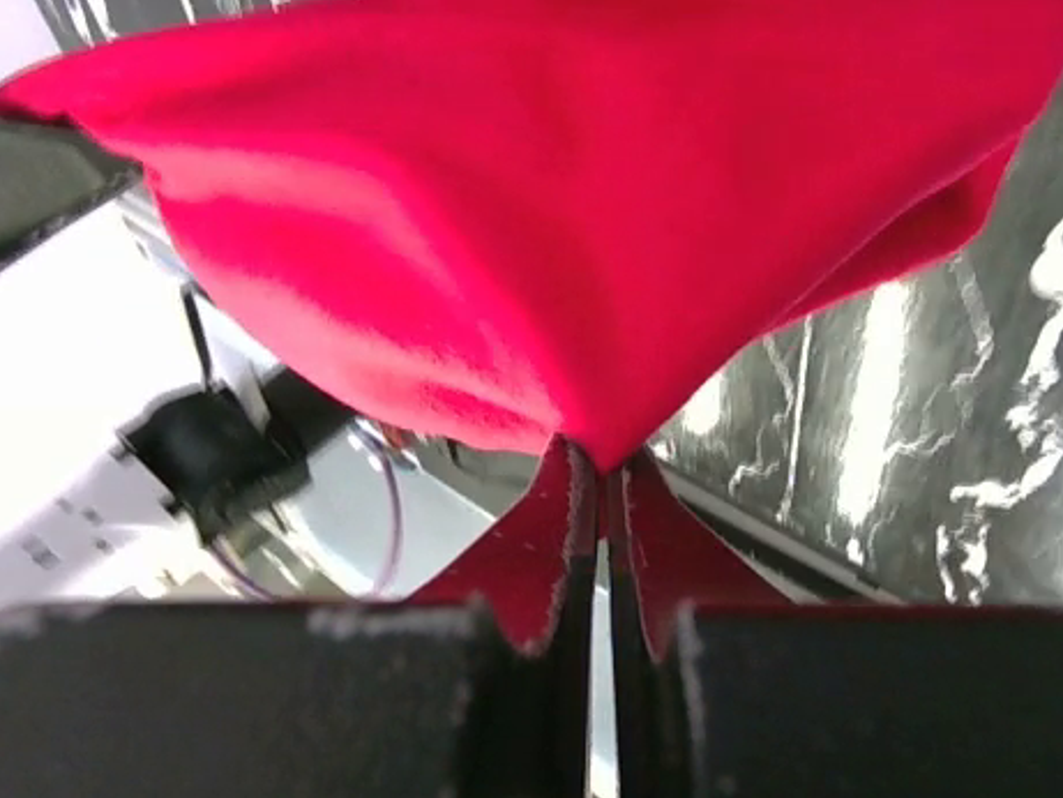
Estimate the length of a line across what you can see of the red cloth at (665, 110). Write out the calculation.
Real size ≈ 25.0 cm
Edges: (12, 110), (1038, 110)
Size in the image = 1038 - 12 = 1026 px
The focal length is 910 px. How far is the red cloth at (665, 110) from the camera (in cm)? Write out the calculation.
Depth = focal length * real size / size in the image = 910 * 25.0 / 1026 = 22.2 cm
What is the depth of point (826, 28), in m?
0.199
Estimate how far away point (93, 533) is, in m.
0.484
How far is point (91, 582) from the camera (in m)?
0.478
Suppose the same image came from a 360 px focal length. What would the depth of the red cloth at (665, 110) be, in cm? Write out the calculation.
Depth = focal length * real size / size in the image = 360 * 25.0 / 1026 = 8.8 cm
